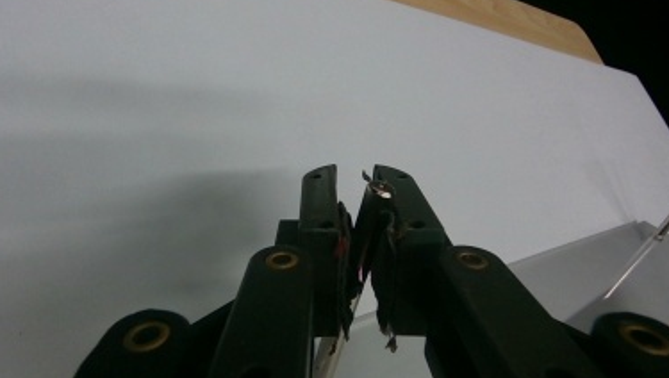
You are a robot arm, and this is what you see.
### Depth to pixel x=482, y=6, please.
Approximately 36.8 centimetres.

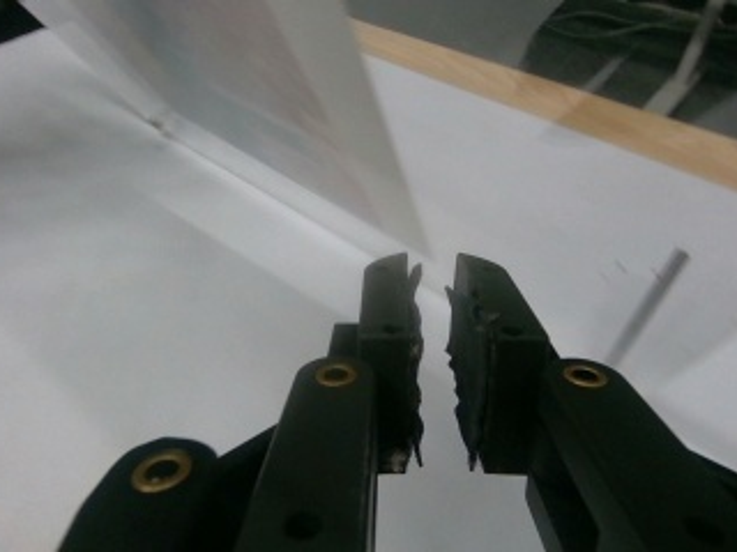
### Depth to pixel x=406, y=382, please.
Approximately 7.8 centimetres.

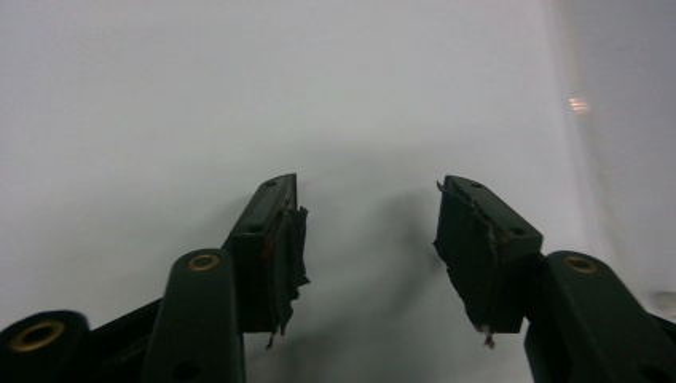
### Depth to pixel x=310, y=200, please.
Approximately 13.9 centimetres.

